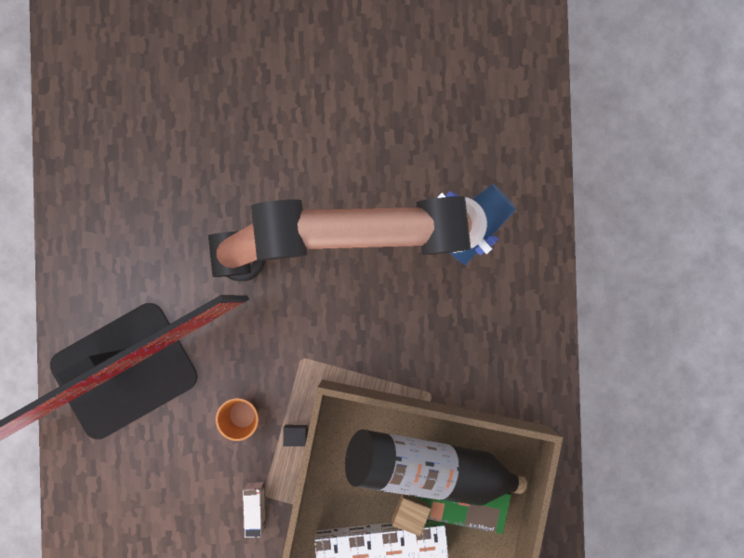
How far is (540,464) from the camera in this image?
1.85 meters

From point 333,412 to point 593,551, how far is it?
108.7 centimetres

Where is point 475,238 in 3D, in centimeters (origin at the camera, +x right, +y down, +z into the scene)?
(13.7, -5.3, 145.7)

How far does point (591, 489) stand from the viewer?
2.71m

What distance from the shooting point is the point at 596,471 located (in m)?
2.71

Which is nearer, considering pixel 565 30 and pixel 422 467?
pixel 422 467

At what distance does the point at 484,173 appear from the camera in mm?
1937

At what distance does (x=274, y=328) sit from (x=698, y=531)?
135.6cm

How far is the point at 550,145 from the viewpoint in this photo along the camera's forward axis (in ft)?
6.36

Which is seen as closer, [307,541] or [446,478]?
[446,478]

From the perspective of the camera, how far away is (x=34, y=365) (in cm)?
271.7

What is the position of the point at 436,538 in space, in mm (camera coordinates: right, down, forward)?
(108, 434, 1847)

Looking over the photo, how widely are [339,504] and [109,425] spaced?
0.42m

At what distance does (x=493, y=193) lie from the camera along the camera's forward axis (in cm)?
159.7

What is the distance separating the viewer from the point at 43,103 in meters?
1.94

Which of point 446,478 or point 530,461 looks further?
point 530,461

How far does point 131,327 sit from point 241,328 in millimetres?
190

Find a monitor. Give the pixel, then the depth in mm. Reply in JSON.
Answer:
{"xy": [130, 384], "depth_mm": 1920}

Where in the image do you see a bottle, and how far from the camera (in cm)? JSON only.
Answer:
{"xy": [427, 469], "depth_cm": 169.5}
